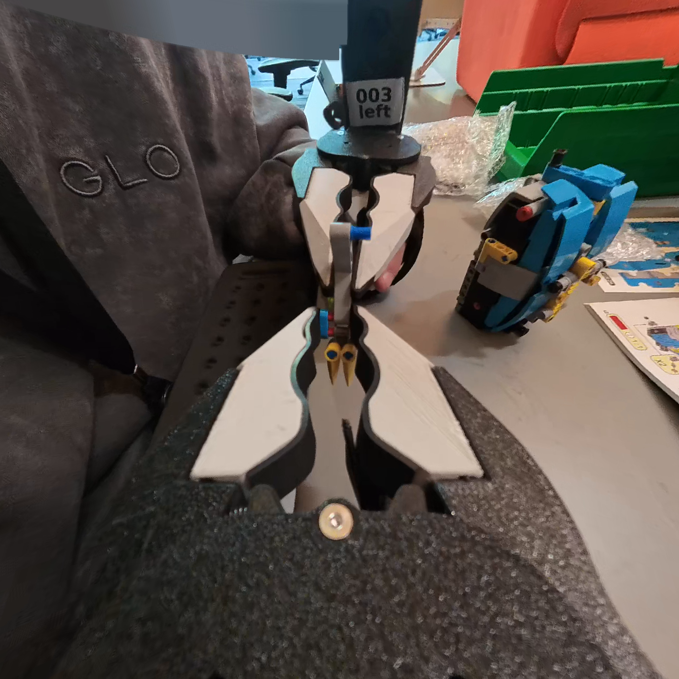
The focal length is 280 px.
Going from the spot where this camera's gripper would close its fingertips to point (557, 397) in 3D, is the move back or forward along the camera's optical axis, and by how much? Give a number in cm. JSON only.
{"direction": "forward", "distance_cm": 5.8}

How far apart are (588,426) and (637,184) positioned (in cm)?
36.6

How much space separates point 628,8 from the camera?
384mm

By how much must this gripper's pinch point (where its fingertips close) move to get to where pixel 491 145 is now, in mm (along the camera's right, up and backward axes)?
(199, 238, -220)

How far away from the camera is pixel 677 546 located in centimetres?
15.3

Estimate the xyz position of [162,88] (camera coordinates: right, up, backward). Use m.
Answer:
(-0.125, 0.177, -0.201)

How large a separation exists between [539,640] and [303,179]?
0.666ft

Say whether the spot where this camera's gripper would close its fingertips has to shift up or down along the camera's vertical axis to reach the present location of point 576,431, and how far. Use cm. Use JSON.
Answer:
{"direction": "down", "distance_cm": 7.8}

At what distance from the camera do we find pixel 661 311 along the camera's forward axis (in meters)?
0.252

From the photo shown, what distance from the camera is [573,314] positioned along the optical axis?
258mm

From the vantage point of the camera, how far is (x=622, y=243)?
271 millimetres

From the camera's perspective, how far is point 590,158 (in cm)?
33.0

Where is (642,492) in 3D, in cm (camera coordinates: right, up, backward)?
(18.0, -9.1, -16.9)

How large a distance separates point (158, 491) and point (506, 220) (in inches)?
8.92

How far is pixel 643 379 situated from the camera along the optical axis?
0.704 ft

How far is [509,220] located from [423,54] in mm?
1240

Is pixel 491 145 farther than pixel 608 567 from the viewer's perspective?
Yes

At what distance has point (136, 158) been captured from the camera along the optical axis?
19.7 cm

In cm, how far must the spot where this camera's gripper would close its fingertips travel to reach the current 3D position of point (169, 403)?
14.2

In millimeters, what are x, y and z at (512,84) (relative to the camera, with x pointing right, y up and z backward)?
(261, 384, -430)

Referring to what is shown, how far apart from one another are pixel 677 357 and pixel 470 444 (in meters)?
0.273

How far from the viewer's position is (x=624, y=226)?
0.908ft

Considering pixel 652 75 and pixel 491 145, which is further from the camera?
pixel 652 75

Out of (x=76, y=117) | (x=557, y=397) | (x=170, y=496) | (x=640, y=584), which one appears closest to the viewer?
(x=170, y=496)

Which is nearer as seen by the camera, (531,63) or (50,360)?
(50,360)

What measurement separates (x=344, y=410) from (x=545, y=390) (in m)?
0.152

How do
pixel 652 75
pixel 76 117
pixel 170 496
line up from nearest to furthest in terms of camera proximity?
pixel 170 496 → pixel 76 117 → pixel 652 75
